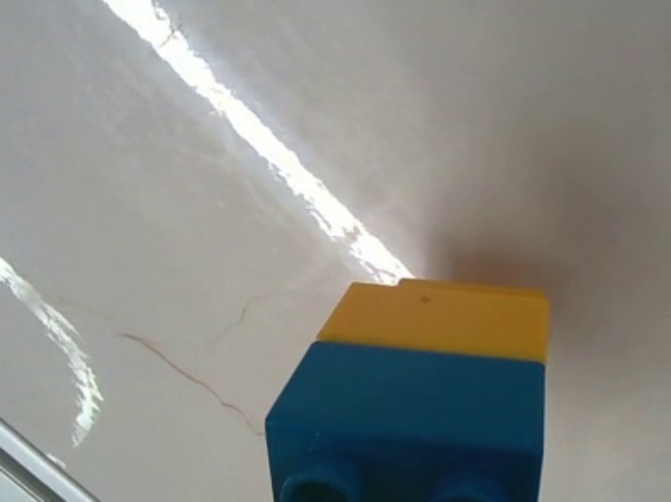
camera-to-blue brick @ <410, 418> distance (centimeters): 7.3
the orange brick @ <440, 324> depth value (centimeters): 9.3
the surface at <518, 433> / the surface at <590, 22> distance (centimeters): 9.7
